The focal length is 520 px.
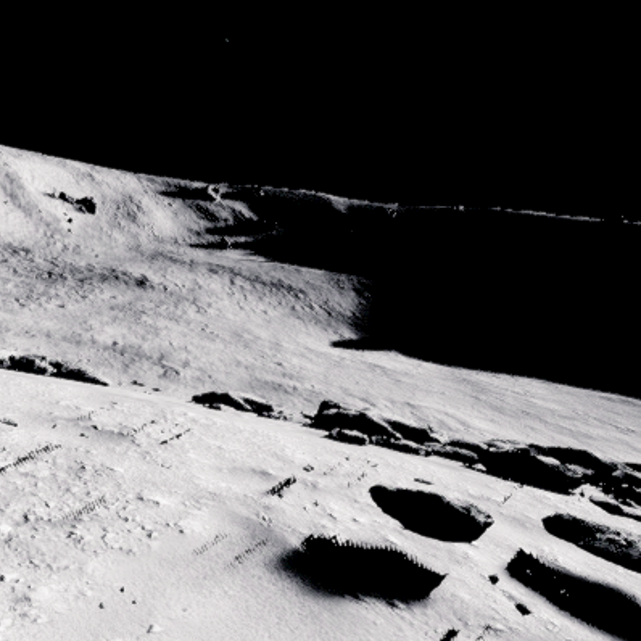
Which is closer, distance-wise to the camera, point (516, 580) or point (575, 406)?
point (516, 580)

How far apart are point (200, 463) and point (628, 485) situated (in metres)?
7.62

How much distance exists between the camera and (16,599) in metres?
2.10

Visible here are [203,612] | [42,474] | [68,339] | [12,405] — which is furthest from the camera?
[68,339]

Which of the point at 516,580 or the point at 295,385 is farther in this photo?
the point at 295,385

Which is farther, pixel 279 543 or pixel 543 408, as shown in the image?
pixel 543 408

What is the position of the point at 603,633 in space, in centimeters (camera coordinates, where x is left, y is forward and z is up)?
(-154, 278, -170)

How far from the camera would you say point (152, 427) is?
16.6 feet

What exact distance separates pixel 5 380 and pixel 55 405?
103 centimetres

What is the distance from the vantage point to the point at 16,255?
69.7 meters

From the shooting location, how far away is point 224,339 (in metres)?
47.9

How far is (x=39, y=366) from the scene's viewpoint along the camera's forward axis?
30.3 ft

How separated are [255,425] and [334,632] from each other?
403cm

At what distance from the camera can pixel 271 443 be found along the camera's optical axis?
5.36m

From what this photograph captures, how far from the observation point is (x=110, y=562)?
2496mm

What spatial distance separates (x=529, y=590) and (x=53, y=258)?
79430 millimetres

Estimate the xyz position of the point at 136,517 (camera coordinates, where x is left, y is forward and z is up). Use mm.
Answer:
(1023, 3025, -1106)

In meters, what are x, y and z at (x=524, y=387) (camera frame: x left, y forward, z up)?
(-20.19, 49.82, -6.59)

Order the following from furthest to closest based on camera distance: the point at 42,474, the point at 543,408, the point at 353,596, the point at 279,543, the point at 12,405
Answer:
1. the point at 543,408
2. the point at 12,405
3. the point at 42,474
4. the point at 279,543
5. the point at 353,596

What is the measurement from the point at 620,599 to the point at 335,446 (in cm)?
309

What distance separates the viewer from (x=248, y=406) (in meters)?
9.92

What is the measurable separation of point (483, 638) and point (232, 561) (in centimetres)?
128

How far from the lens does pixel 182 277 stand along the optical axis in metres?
73.0
